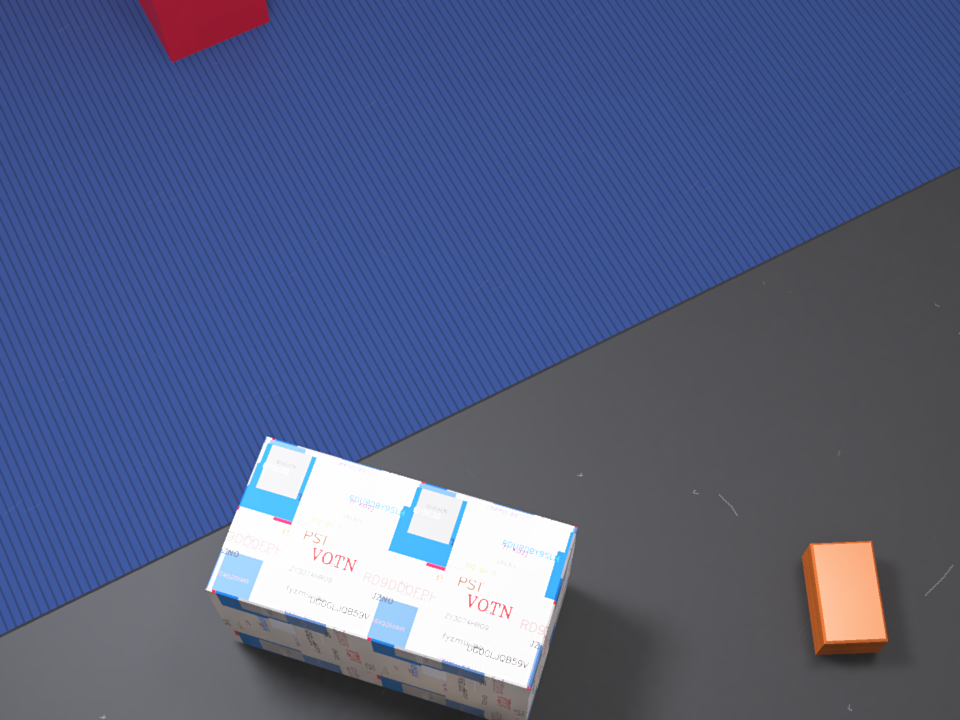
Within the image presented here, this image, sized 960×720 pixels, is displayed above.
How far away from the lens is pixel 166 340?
1565mm

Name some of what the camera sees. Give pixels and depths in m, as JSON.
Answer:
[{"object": "block", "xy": [844, 598], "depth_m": 0.625}]

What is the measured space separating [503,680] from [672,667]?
10.6 centimetres

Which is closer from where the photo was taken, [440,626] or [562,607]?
[440,626]

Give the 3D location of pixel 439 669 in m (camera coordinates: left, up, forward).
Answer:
(0.015, -0.116, 0.570)

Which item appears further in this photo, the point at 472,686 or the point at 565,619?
the point at 565,619

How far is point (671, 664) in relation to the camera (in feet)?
2.08

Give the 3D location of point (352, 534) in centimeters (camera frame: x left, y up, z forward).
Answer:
(4.9, -6.6, 57.9)

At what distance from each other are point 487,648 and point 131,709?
16.5 cm

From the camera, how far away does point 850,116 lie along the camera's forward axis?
168.1cm

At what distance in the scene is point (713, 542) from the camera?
2.154 feet

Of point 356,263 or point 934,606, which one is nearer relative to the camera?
point 934,606

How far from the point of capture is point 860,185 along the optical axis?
1.64m

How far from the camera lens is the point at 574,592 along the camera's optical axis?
25.48 inches

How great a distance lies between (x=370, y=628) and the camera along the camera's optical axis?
563 millimetres

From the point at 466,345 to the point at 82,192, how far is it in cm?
45.4

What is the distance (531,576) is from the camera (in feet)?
1.88

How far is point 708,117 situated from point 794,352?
102.6 centimetres
